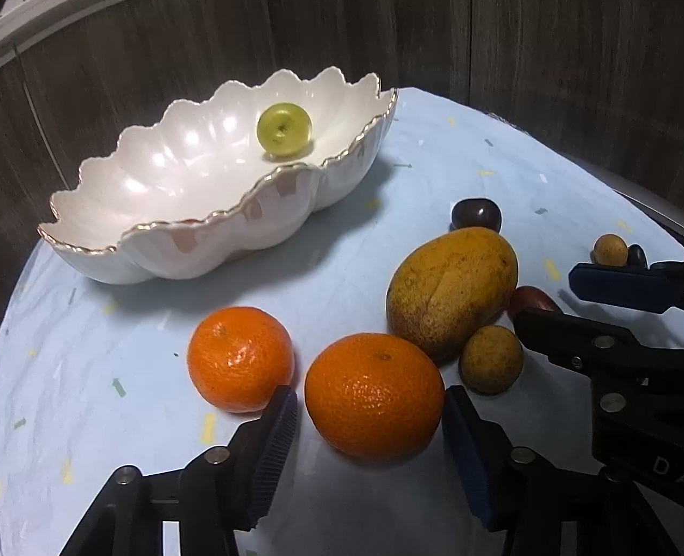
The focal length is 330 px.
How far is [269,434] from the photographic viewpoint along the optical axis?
0.083 m

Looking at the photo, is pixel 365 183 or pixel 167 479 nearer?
pixel 167 479

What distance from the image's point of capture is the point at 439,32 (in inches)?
13.86

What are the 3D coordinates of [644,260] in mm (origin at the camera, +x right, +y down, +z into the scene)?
(180, -16, 136)

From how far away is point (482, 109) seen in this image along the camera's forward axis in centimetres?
39.8

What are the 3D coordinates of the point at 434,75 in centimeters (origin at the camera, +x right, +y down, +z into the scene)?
(12.7, -30.1, 40.6)

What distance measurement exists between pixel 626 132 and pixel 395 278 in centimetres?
40.5

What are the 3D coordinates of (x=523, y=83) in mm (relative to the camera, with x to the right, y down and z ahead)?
(230, -264, 332)

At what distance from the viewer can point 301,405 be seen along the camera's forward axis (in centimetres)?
12.9

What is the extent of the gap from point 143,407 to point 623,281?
9.17 inches

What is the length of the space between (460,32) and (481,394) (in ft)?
1.479

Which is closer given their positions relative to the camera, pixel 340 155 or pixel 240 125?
pixel 340 155

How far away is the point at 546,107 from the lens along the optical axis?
1.095ft

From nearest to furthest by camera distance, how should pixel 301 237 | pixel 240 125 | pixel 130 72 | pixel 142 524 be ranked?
pixel 142 524
pixel 301 237
pixel 240 125
pixel 130 72

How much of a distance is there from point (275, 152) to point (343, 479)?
0.246 metres

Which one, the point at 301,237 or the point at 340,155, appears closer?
the point at 340,155

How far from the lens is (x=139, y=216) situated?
0.253 metres

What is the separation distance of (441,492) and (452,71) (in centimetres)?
48.5

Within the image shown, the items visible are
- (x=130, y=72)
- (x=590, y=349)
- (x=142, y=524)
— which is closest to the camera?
(x=142, y=524)

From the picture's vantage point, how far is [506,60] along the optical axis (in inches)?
12.79

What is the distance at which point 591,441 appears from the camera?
0.306 ft

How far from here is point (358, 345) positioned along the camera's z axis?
10.3 centimetres

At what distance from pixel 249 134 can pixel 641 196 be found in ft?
1.650
